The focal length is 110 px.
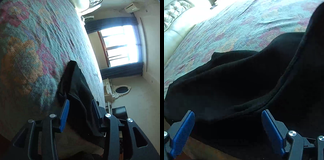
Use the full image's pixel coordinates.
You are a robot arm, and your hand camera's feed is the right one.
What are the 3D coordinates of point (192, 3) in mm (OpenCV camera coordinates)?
(-741, -1191, 1293)

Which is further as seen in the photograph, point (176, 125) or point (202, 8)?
point (202, 8)

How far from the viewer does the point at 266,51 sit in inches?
7.55

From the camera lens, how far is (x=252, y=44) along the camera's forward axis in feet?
0.938

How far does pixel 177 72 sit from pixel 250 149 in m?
0.571

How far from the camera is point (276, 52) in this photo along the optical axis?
183 mm

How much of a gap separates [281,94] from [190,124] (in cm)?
11.6

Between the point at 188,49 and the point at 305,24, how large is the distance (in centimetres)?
71.8

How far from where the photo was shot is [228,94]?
0.730 feet

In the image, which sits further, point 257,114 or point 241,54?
point 241,54

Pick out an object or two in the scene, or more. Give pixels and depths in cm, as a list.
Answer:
- bed (237,19): 47.5 cm
- pants (237,81): 21.7 cm

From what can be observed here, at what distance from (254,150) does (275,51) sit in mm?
163

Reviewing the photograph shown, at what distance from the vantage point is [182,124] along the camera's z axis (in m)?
0.081

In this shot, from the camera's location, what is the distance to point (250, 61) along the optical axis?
0.665ft

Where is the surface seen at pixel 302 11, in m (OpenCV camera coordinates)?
(0.182, -0.198, 0.250)

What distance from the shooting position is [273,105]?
0.146 meters

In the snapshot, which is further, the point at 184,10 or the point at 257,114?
the point at 184,10

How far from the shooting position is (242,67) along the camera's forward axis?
0.210 metres
